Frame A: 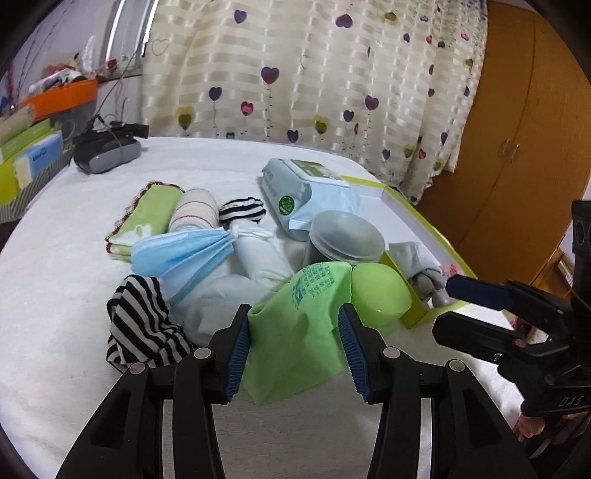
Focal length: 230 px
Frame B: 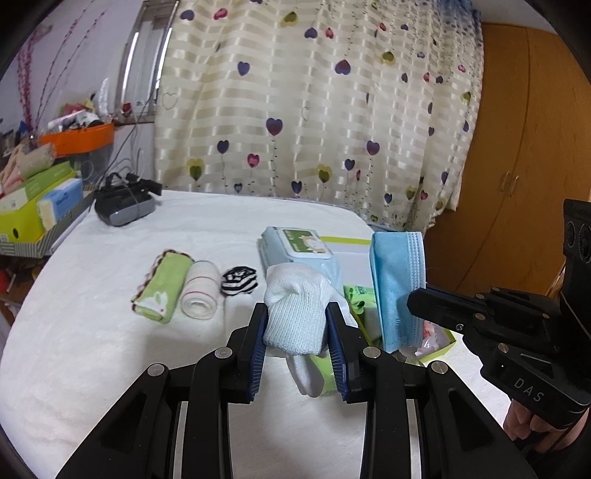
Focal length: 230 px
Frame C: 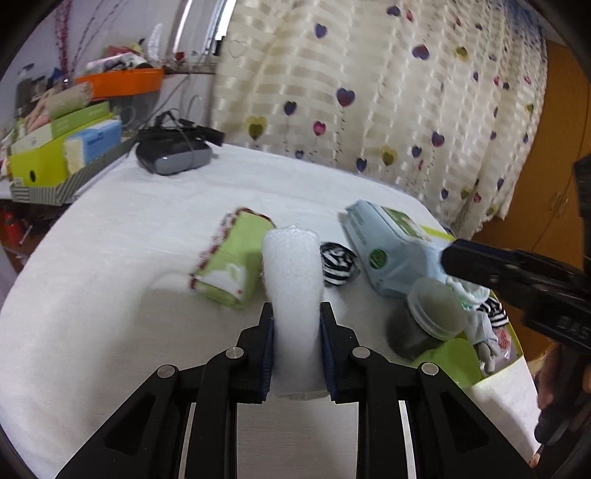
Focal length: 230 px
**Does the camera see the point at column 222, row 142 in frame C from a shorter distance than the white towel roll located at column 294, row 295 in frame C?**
No

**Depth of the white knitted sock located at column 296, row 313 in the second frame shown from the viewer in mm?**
100

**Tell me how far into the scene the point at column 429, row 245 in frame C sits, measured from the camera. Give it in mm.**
235

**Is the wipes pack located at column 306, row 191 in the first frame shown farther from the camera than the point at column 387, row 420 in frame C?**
Yes

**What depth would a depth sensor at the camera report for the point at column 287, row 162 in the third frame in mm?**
488

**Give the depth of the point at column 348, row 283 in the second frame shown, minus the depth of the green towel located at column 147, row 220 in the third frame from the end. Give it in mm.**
200

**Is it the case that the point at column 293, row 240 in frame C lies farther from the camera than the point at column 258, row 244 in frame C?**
No

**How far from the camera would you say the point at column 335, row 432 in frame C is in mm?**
128

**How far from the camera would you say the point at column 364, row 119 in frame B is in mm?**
719

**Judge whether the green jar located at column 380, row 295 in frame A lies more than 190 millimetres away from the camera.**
No

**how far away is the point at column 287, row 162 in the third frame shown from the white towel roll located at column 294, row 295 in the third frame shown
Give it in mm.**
439

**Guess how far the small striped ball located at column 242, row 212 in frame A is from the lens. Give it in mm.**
227

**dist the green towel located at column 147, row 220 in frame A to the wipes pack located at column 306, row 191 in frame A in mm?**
165

